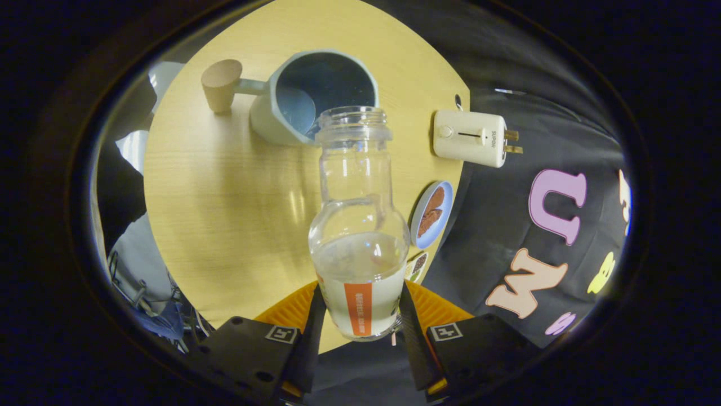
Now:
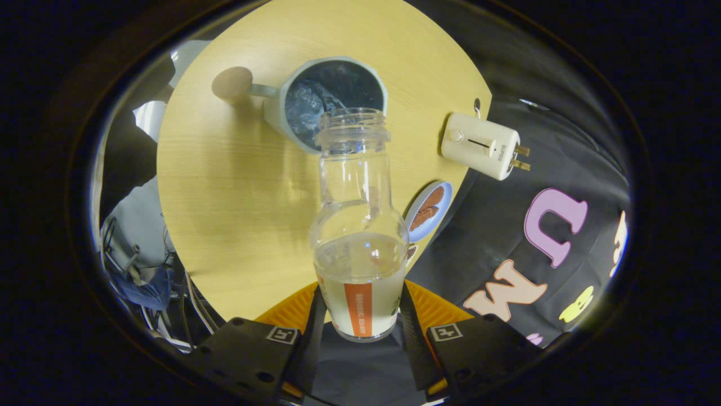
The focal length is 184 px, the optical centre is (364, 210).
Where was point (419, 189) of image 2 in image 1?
[419, 193]
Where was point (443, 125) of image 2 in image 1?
[431, 124]
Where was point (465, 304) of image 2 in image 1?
[487, 302]
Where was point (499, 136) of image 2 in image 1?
[487, 123]
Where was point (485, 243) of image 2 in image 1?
[495, 238]
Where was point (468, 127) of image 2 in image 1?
[456, 121]
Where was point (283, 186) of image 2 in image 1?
[279, 202]
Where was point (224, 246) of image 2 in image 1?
[224, 272]
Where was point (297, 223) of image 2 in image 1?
[300, 240]
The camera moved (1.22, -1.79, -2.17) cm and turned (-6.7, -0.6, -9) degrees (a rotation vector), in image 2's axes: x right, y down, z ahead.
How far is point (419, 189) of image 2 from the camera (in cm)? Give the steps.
Match in image 1: (419, 193)
Lens distortion: small
Corrected for the turn = (419, 193) rotated by (6.7, 0.6, 9) degrees = (426, 180)
Parallax in y = 180 − 189 = -9 px, too small to triangulate
Depth by eye ≈ 44.9 cm
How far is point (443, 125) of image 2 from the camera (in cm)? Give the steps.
Match in image 1: (431, 124)
Lens distortion: too large to triangulate
Depth by eye ≈ 36.7 cm
